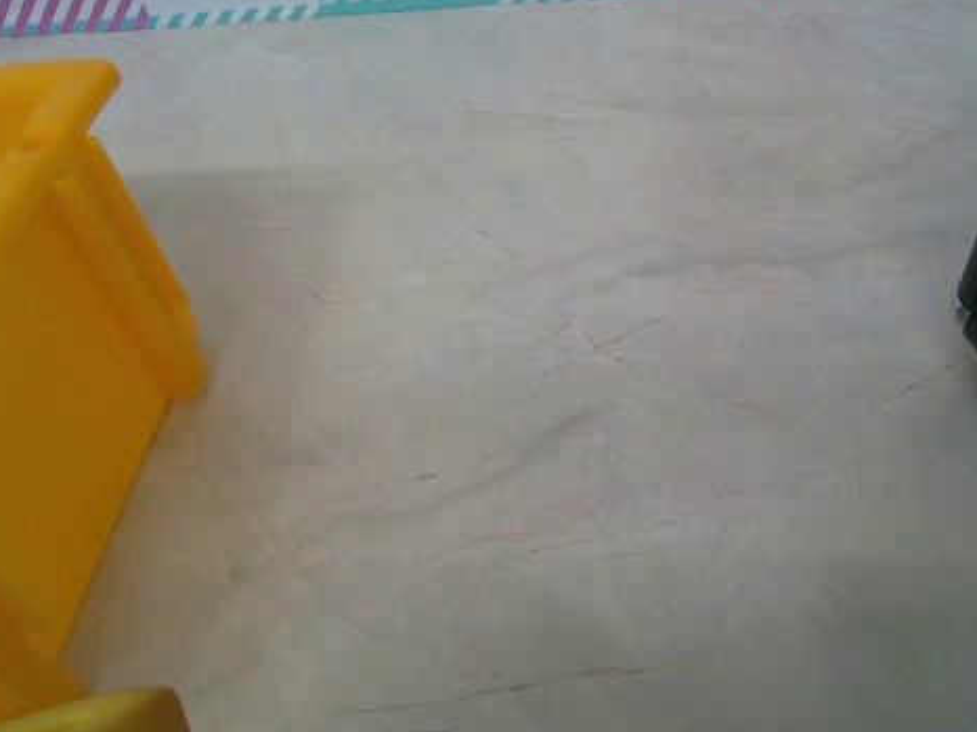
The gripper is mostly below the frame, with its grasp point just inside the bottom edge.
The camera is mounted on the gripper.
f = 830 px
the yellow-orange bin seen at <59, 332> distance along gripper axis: 0.094 meters.
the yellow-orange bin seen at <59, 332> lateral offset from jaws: Left by 0.112 meters.
